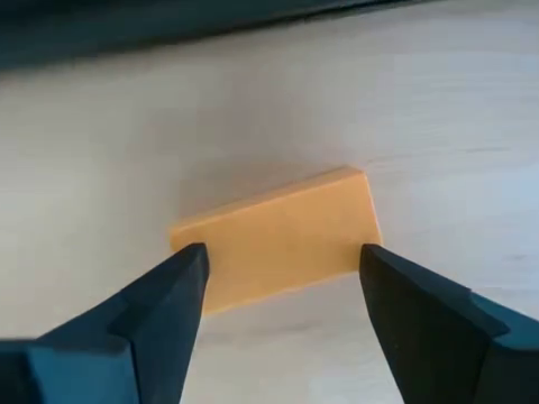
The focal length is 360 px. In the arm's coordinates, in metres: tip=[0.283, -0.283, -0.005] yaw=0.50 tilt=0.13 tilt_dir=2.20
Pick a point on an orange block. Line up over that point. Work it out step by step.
Orange block: pixel (277, 238)
Spot straight below the gripper: (285, 262)
Offset right in the picture ≈ -0.003 m
Offset up in the picture ≈ 0.009 m
Picture right, in the arm's axes = (cos(yaw), sin(yaw)) = (cos(0.50), sin(0.50)) = (0.878, 0.479)
Picture up, in the arm's axes = (-sin(yaw), cos(yaw)) = (-0.479, 0.878)
Move = offset right × picture right + offset up × picture up = -0.003 × (0.878, 0.479) + 0.009 × (-0.479, 0.878) = (-0.007, 0.006) m
New position = tip + move = (0.283, -0.283) + (-0.007, 0.006) = (0.276, -0.277) m
Distance to move = √((-0.007)² + 0.006²) = 0.009 m
Lined up already (within 0.02 m)? 0.009 < 0.02, so yes
